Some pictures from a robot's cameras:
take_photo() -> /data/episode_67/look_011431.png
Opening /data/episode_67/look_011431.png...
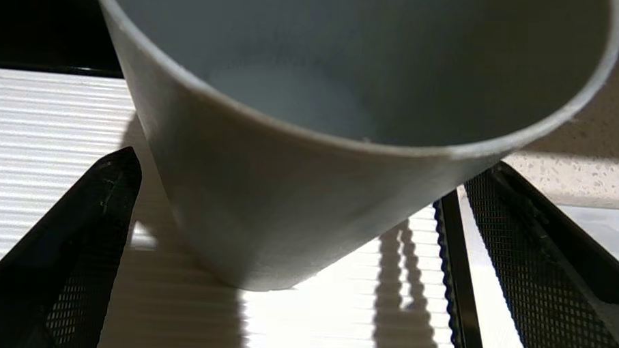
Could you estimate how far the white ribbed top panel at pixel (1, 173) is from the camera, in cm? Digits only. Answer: 14.4
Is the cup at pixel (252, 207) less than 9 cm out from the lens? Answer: yes
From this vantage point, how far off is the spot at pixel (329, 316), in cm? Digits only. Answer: 14.6
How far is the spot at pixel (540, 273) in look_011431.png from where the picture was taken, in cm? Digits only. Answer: 8.8
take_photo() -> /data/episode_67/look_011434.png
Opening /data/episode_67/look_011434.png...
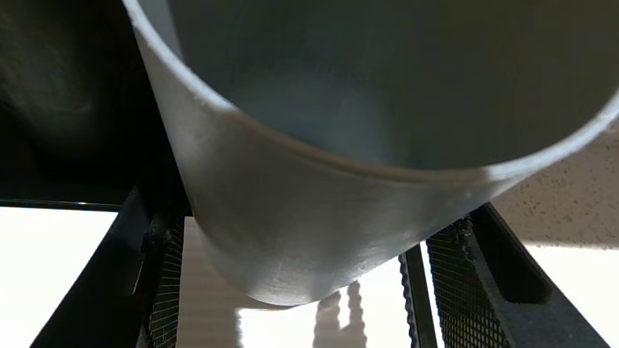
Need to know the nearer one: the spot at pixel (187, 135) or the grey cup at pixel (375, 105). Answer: spot at pixel (187, 135)
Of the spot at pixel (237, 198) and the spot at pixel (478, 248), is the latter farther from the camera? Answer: yes
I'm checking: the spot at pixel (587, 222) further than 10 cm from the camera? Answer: yes
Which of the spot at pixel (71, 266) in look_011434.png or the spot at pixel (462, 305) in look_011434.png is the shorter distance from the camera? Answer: spot at pixel (462, 305) in look_011434.png
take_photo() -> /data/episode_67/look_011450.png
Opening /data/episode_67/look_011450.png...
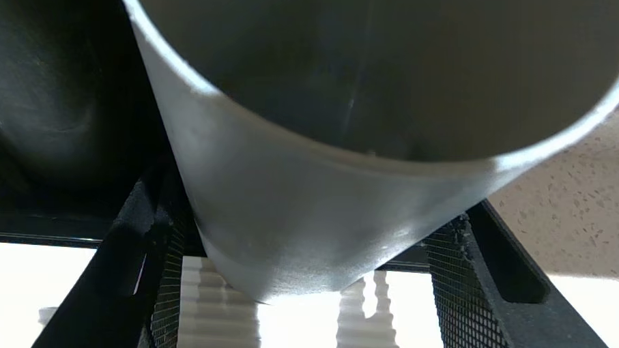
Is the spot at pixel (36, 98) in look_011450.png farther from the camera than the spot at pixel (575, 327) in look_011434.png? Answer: yes
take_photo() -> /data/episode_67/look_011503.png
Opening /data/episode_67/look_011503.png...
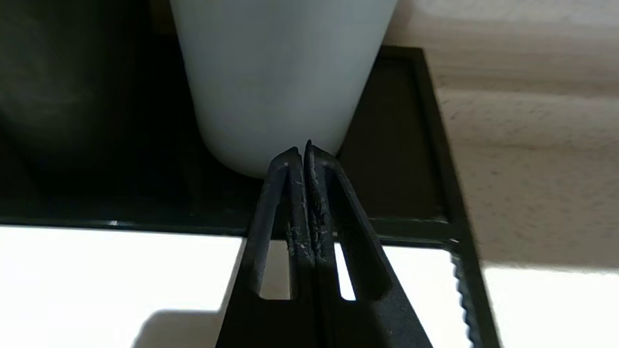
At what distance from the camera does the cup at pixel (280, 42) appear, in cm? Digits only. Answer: 11.1
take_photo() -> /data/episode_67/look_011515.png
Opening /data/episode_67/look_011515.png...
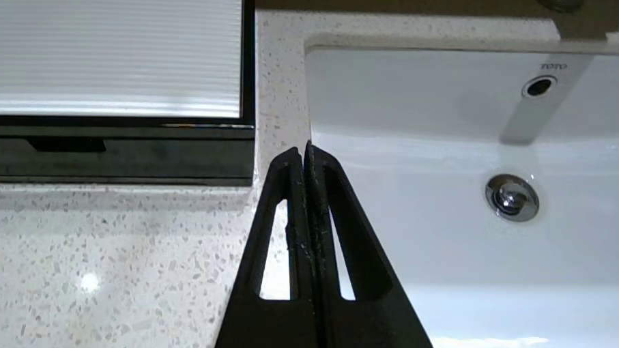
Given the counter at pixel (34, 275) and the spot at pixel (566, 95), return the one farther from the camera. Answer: spot at pixel (566, 95)
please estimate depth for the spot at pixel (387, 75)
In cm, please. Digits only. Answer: 41.8
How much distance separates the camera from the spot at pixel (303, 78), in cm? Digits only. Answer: 35.9
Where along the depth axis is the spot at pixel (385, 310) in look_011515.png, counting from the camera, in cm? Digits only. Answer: 8.1
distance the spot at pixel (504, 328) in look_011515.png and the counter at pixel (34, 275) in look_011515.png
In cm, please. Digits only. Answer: 38.3
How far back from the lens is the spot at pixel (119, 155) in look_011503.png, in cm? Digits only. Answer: 15.3
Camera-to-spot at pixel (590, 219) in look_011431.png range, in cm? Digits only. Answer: 29.8
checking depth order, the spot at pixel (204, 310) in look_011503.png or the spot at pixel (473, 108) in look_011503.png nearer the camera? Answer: spot at pixel (204, 310) in look_011503.png
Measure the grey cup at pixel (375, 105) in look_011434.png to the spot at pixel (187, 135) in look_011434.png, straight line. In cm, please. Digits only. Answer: 7.7
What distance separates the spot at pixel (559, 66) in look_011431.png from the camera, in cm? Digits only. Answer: 7.1
